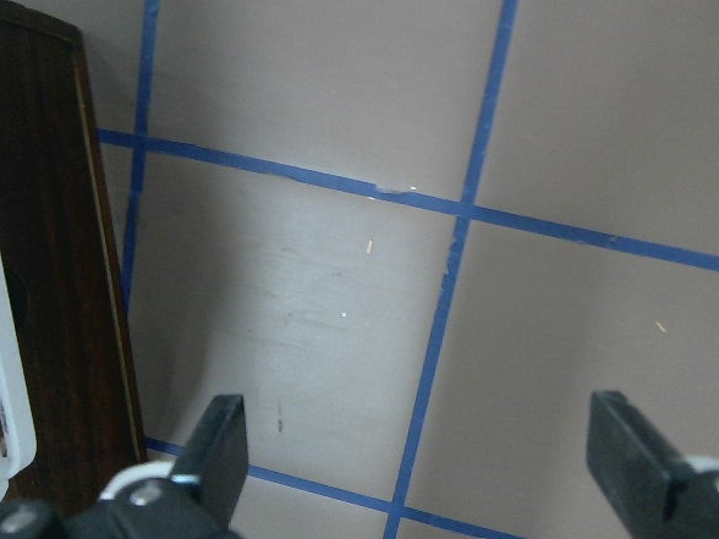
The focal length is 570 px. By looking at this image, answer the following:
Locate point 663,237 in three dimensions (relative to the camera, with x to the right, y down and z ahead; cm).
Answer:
(19.9, -2.1, 37.0)

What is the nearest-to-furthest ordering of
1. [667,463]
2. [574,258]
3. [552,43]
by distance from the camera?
[667,463] < [552,43] < [574,258]

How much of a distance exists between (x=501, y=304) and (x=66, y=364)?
11.42 inches

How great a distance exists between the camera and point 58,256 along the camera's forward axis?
368 mm

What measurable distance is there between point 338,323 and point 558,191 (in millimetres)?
178

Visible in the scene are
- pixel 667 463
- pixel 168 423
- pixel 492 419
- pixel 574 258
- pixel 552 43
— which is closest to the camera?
pixel 667 463

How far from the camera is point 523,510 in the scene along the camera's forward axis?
422mm

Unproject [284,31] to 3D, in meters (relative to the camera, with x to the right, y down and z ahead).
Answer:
(-0.050, -0.159, 0.382)

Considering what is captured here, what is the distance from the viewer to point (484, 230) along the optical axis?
1.270ft

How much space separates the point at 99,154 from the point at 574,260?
0.341m

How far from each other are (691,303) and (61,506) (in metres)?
0.427

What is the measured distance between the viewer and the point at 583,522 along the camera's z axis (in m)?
0.416

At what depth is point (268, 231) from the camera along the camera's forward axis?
41.1 cm

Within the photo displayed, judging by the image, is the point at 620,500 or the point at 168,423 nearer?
the point at 620,500

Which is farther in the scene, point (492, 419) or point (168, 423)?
point (168, 423)

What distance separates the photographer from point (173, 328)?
1.433 feet

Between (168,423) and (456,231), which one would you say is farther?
(168,423)

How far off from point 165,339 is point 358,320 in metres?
0.150

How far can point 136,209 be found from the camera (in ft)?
1.383

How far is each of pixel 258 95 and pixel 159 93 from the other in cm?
7.1

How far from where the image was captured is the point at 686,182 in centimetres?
36.1

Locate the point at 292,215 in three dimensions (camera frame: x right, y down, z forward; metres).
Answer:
(-0.047, -0.038, 0.406)

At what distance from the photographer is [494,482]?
0.422m
